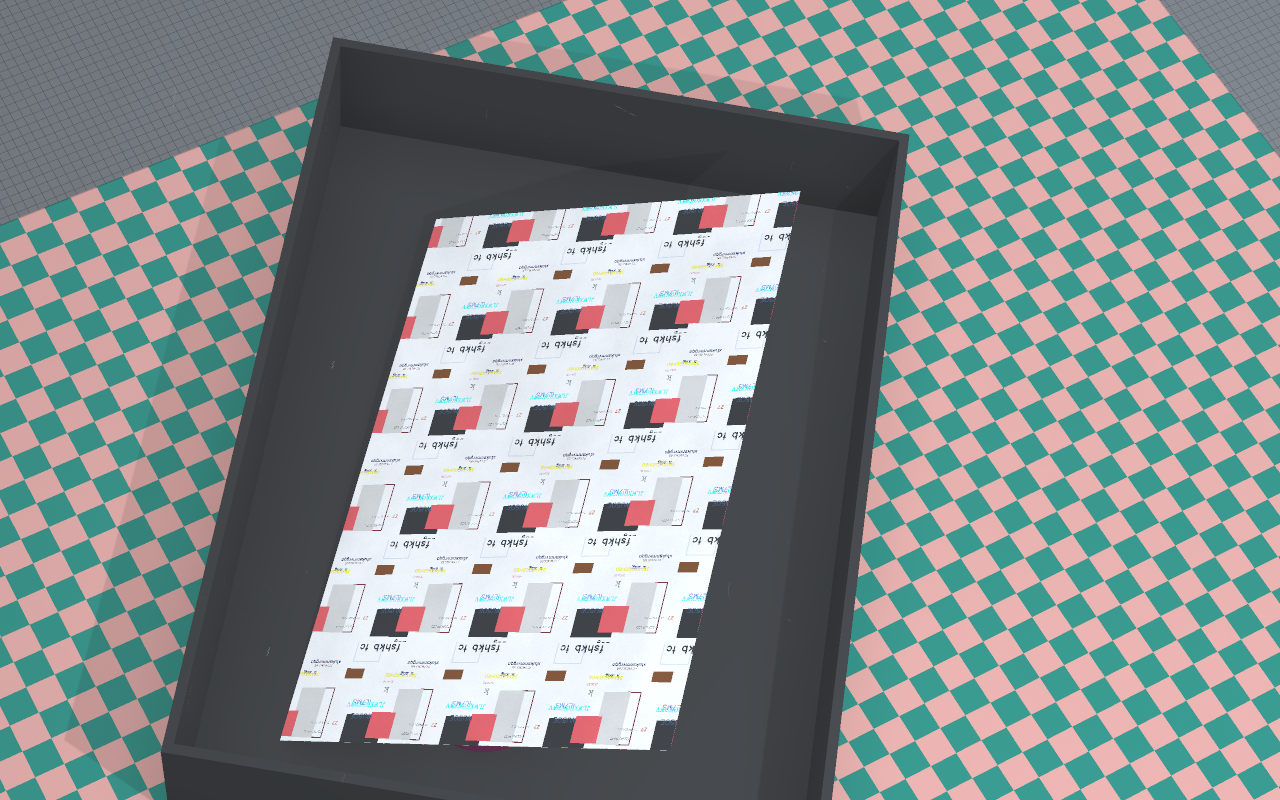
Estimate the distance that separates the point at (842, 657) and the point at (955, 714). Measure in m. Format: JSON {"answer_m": 0.10}
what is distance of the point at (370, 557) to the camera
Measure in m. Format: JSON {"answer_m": 1.43}
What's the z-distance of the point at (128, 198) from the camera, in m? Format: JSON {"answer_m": 1.54}
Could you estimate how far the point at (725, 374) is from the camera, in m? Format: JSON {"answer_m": 1.39}
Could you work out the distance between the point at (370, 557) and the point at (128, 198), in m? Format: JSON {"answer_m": 0.25}
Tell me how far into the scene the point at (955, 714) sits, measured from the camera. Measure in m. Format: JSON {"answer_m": 1.43}
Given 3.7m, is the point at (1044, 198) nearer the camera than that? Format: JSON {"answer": true}
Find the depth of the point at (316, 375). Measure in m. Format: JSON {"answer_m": 1.49}
